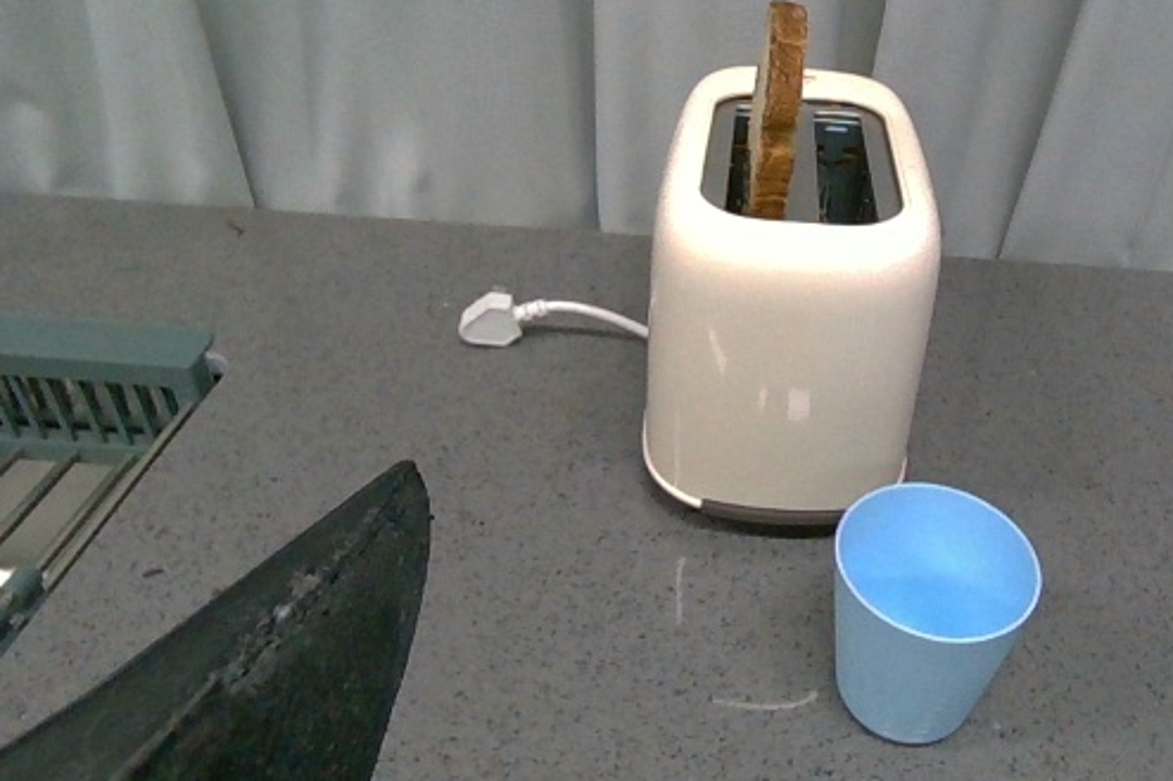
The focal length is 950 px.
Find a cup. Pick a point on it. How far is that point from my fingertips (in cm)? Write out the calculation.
Where the fingertips would meet: at (826, 497), depth ≈ 10.2 cm
Cup: at (939, 578), depth ≈ 41.1 cm
Forward = object depth − fingertip depth = 41.1 − 10.2 = 30.9 cm
Right of the fingertips ≈ 8.1 cm
Down from the fingertips ≈ 9.2 cm
Distance = √(forward² + right² + down²) = √(30.9² + 8.1² + 9.2²) = 33.2 cm
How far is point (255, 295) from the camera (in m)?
0.640
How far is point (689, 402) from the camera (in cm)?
43.8
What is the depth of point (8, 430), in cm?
58.6
